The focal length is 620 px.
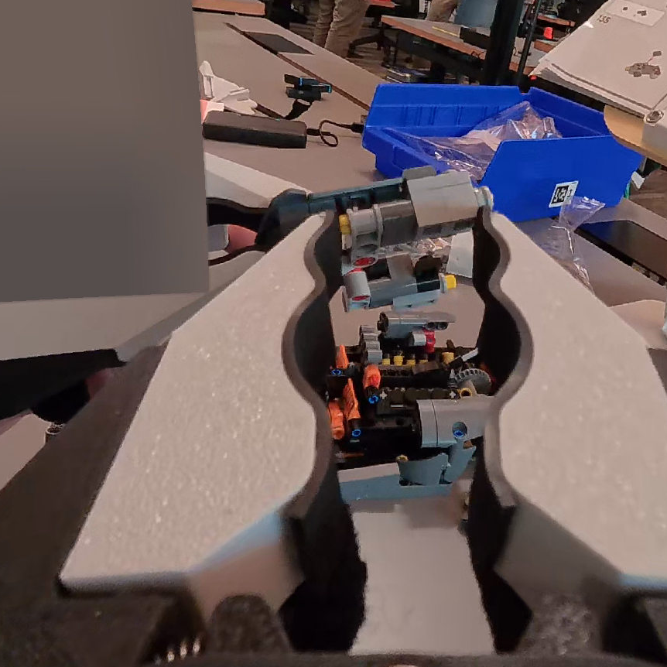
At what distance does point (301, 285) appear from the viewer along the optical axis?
106mm

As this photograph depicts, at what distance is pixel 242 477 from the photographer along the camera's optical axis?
0.076m

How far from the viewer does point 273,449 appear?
7.9cm

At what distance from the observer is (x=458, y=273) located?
50.5cm

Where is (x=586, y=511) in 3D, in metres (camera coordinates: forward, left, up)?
(0.068, -0.028, -0.019)

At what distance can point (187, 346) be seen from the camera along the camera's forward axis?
9.6cm

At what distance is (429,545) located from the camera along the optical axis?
31.0cm

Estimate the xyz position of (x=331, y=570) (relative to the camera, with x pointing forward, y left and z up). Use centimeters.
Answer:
(28.9, -0.1, -10.3)

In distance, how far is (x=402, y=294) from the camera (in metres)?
0.151

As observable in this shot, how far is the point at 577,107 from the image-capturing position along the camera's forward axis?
787 mm

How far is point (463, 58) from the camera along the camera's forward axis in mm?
2764
